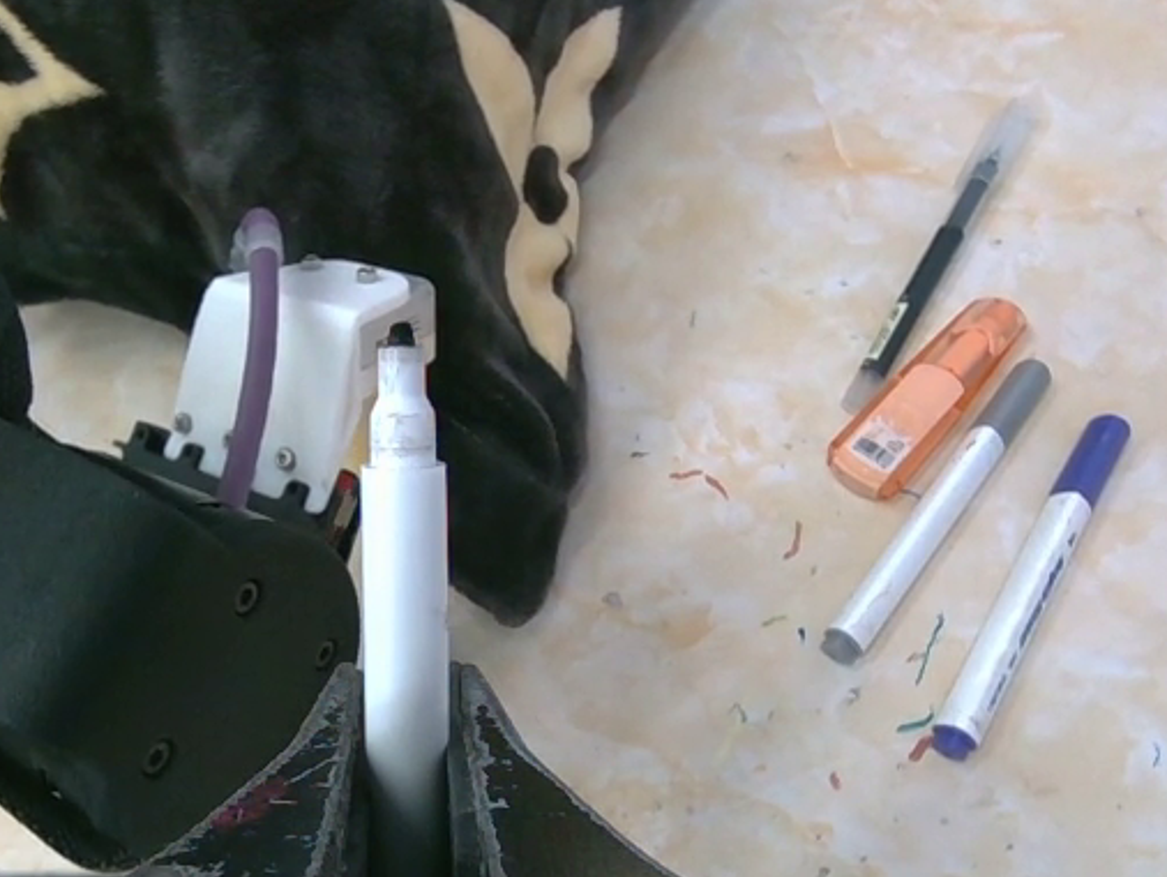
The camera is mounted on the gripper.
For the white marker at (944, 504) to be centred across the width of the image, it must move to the left.
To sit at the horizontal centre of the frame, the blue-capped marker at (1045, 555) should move left.
